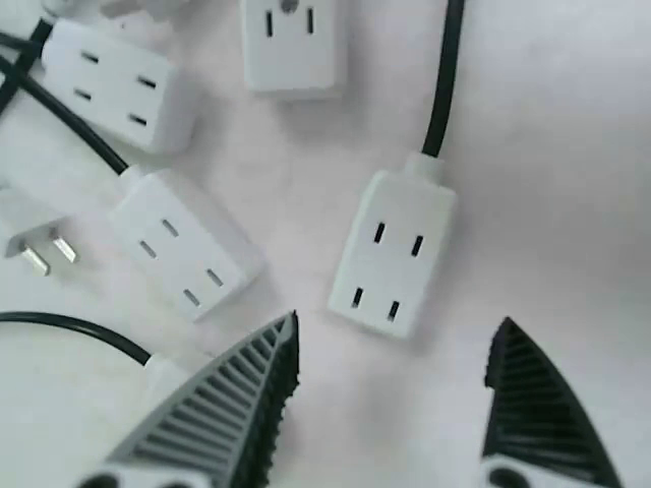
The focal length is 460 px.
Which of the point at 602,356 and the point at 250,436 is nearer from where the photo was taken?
the point at 250,436

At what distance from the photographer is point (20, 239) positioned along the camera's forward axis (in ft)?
0.57

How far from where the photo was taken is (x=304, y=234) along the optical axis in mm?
166

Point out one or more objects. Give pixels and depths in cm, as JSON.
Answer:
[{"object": "corded socket block", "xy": [392, 255], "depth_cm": 14.6}]

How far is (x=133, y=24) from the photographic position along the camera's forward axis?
0.16 m

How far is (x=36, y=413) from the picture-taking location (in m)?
0.21

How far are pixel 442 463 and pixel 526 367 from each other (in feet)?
0.29

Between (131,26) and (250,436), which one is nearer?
(250,436)

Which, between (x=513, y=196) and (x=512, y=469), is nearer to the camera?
(x=512, y=469)

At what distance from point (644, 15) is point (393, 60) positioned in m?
0.07

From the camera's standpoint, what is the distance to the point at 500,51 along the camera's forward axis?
0.14m

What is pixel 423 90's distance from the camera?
5.82 inches

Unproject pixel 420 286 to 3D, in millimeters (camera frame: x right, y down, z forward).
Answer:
(30, 13, 146)

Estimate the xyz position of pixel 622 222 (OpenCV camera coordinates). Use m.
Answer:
(0.091, -0.007, 0.142)

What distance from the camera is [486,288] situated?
155mm

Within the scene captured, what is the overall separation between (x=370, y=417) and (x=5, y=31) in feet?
0.67

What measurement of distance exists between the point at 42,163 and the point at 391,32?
0.14m

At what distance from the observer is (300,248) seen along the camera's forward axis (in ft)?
0.55
